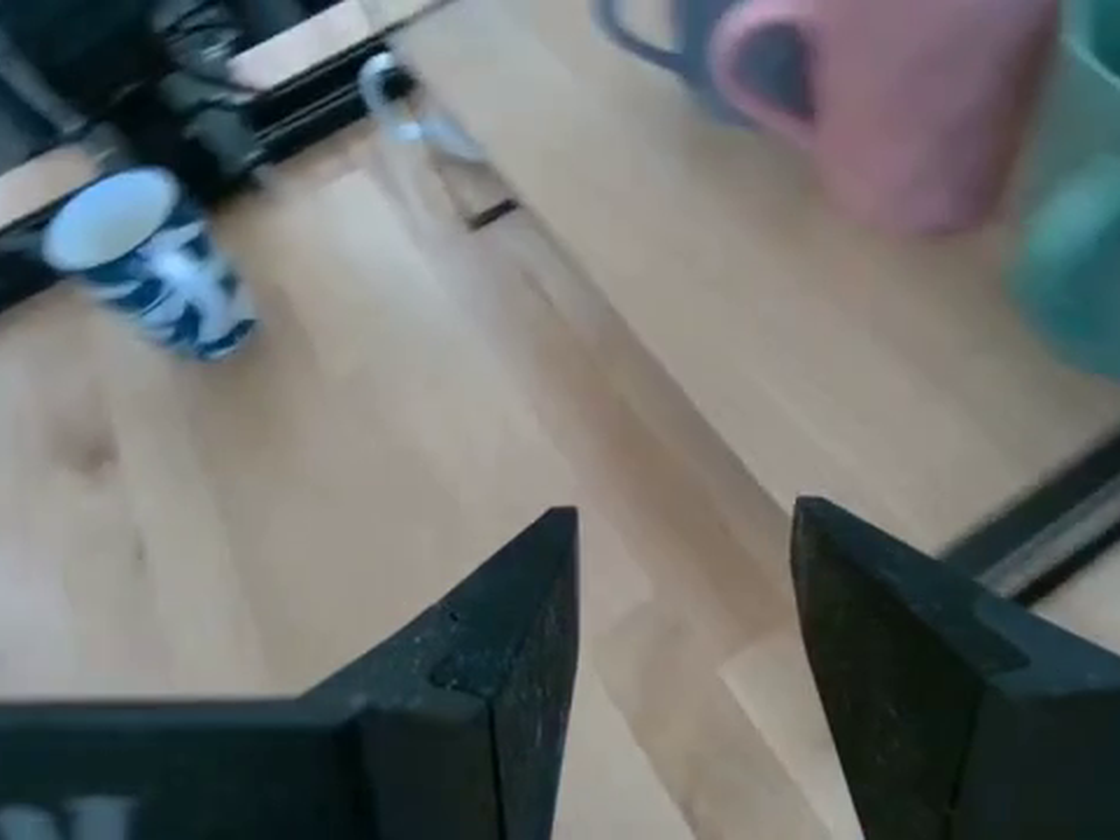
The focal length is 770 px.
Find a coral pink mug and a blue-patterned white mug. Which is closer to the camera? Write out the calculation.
Coral pink mug: pixel (927, 66), depth ≈ 21.6 cm
Blue-patterned white mug: pixel (129, 236), depth ≈ 43.4 cm
Comparison: 21.6 < 43.4
Closer: coral pink mug
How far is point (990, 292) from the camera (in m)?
0.255
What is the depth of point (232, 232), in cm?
58.8
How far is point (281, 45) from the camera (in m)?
0.712
